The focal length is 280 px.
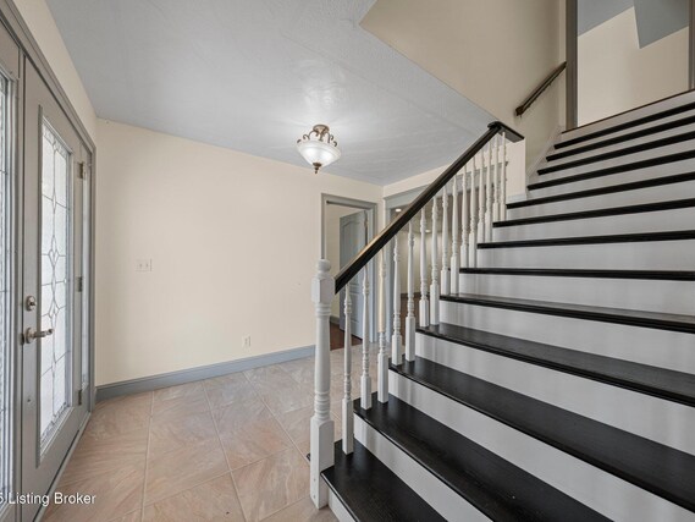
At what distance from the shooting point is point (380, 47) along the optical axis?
5.15ft

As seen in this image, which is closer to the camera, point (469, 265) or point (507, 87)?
point (469, 265)

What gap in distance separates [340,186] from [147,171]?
208 centimetres

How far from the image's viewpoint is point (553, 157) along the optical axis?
2651 mm

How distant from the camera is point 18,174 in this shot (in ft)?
3.79

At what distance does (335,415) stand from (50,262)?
6.47ft

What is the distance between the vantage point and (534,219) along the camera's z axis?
1.98 m

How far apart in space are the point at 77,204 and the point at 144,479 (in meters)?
1.78

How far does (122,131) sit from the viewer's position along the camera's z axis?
241cm

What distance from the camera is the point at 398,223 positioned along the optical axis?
1.58 metres

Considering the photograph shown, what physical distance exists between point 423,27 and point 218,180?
217cm

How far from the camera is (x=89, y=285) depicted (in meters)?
2.16

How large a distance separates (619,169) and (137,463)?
11.7 feet

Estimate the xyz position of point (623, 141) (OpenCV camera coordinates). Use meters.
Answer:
(2.20, -0.95, 2.24)

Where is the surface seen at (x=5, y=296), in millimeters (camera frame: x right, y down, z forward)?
(-1312, 136, 1095)

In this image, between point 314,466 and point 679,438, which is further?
point 314,466

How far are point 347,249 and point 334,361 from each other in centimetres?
199

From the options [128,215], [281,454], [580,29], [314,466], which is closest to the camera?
[314,466]

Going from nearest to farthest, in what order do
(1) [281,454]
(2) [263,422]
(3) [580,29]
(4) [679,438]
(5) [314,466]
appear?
(4) [679,438], (5) [314,466], (1) [281,454], (2) [263,422], (3) [580,29]

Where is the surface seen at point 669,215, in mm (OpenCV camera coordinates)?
(1658, -232, 1444)

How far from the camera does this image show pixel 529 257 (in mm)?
1841

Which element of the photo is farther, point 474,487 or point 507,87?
point 507,87

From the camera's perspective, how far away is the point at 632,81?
3704 mm
